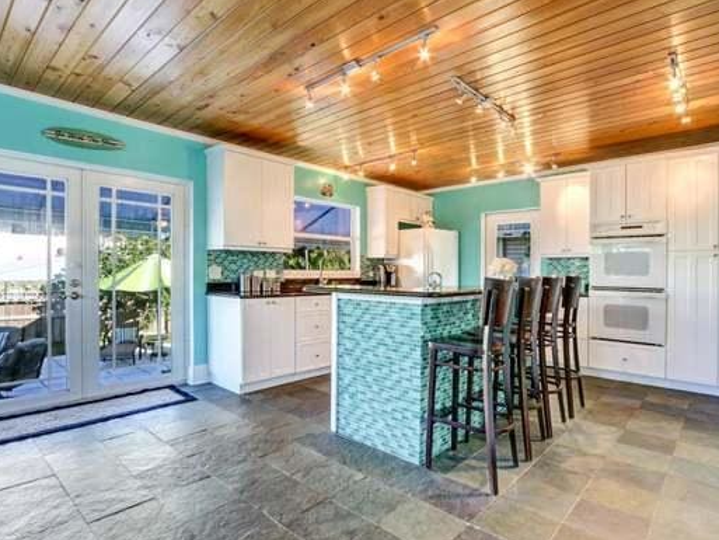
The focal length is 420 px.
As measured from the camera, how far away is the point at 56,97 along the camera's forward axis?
327 cm

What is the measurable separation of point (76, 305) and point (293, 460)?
2.43 metres

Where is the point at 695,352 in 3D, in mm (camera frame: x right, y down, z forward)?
(3263, 808, 4249)

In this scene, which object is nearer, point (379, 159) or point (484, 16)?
point (484, 16)

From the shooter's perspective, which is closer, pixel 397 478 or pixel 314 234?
pixel 397 478

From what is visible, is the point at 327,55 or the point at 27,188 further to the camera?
the point at 27,188

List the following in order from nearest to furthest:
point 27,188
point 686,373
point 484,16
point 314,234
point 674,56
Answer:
point 484,16 → point 674,56 → point 27,188 → point 686,373 → point 314,234

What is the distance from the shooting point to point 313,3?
85.0 inches

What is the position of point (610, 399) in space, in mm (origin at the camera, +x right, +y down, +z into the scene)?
(2319, 1200, 4005)

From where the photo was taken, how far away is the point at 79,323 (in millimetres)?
3543

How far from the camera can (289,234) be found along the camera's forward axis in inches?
187

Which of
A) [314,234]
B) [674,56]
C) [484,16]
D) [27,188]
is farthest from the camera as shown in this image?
[314,234]

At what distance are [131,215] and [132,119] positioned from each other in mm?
865

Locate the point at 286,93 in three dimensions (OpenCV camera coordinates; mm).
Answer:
(-575, -1375, 3259)

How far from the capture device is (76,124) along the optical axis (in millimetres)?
3432

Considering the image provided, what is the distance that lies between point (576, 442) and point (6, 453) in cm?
376

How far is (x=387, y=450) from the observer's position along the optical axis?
9.01 feet

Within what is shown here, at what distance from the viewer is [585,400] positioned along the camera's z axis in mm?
3948

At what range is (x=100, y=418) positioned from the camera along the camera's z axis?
10.4 feet

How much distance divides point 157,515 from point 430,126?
3712mm

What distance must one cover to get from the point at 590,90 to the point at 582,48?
2.38ft

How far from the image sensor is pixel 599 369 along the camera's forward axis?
4.83 m

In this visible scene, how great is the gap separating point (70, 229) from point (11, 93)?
1092mm
